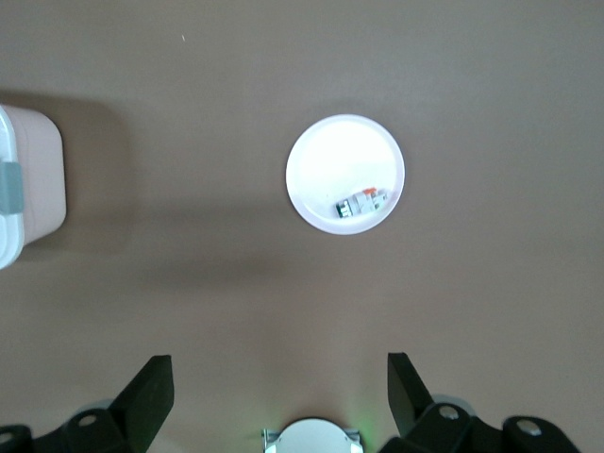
- distance from camera to the spot at (67, 359), in millimetres?
- It's 675 millimetres away.
- Along the viewing direction, how far away is the spot at (68, 251), in millimetres?
- About 626 millimetres.
- Do you think the spot at (53, 175) or the spot at (134, 416) is closer to the camera?
- The spot at (134, 416) is the nearer one.
- camera to the spot at (467, 270) distance pls
(Unit: millimetres)
- I'd say 617 millimetres.
- depth from camera for the spot at (583, 342)
(Unit: millimetres)
- That's 643 millimetres.
- Along the viewing direction, how far away is the spot at (321, 311), in millimetres?
- Estimated at 641 millimetres.
